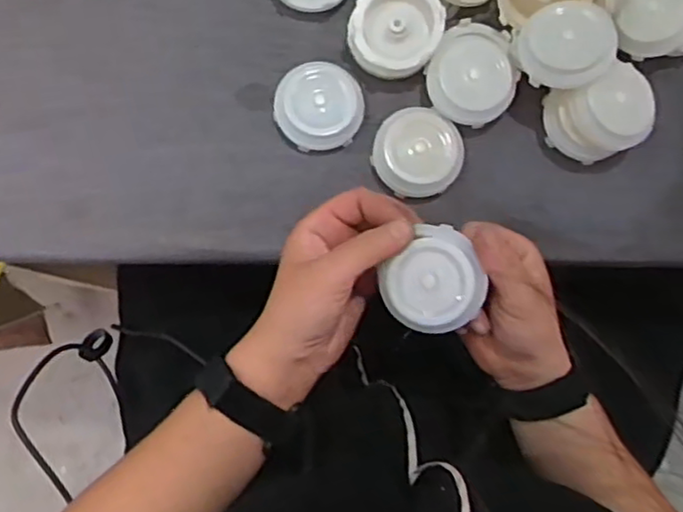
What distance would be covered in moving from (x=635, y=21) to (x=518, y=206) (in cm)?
14.9

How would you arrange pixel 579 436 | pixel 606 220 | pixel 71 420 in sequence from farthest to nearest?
pixel 71 420
pixel 606 220
pixel 579 436

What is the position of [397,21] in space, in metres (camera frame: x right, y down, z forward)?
(0.037, -0.154, 0.448)

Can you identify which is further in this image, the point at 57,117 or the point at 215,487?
the point at 57,117

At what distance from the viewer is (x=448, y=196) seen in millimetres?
476

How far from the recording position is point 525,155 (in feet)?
1.546

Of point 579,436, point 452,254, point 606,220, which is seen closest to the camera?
point 452,254

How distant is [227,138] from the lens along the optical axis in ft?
1.492

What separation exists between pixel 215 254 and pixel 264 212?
0.138 feet

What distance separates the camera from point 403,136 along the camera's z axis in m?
0.445

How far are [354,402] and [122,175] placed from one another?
230mm

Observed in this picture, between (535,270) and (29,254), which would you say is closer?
(535,270)

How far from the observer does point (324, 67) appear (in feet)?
1.461

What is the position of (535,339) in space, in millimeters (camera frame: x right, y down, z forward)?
(111, 47, 388)

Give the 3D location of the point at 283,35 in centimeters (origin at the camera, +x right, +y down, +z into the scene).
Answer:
(-4.0, -15.3, 47.2)

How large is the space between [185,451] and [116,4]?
11.53 inches

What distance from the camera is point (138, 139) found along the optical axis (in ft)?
1.462

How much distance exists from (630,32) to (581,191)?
0.375ft

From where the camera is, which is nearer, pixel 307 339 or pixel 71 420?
pixel 307 339

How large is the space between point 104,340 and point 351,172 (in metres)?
0.319

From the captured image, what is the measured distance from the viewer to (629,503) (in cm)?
42.6

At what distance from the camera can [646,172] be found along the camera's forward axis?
0.480 metres

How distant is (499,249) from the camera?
1.219ft
